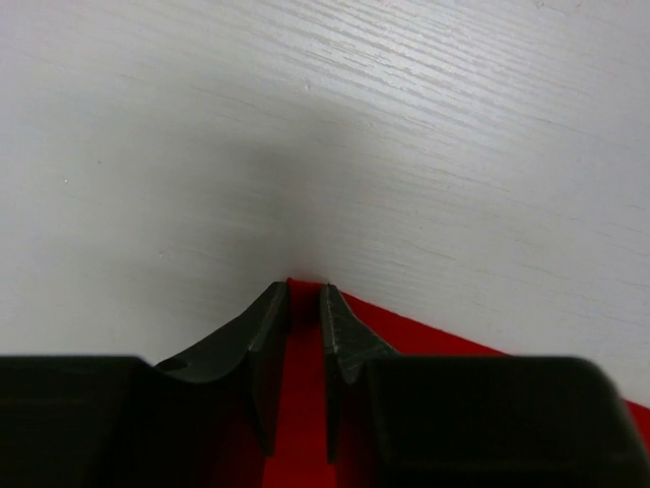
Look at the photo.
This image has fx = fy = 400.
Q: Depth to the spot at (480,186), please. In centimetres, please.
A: approximately 13.6 cm
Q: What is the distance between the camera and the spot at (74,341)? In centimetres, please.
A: approximately 16.1 cm
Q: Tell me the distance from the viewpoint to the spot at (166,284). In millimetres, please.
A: approximately 152 mm
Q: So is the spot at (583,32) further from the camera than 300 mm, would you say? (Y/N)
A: N
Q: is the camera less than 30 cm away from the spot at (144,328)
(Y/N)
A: Y
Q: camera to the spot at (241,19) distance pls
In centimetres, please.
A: approximately 12.2 cm
